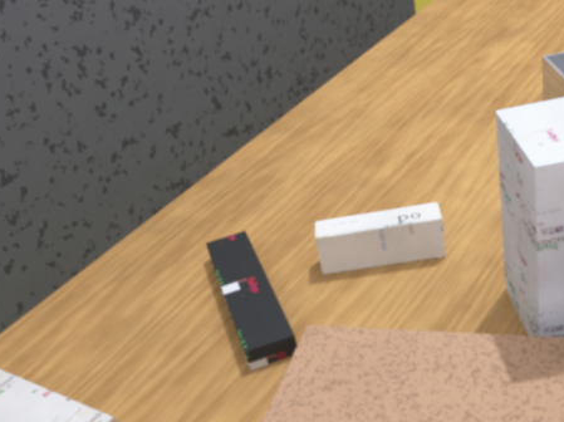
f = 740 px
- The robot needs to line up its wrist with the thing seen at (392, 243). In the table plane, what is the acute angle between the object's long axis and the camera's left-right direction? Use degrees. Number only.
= 2
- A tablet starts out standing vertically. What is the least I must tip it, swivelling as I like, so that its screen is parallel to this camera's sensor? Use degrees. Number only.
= 28
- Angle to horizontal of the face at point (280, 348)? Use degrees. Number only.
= 90
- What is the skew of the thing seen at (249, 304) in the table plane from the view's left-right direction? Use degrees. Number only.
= 75
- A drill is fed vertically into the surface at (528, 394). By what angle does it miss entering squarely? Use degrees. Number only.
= 0
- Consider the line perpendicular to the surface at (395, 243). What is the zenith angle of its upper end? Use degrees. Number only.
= 90
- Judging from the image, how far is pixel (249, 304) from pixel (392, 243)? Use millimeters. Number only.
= 98
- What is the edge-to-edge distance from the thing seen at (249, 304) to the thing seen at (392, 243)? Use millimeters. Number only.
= 35
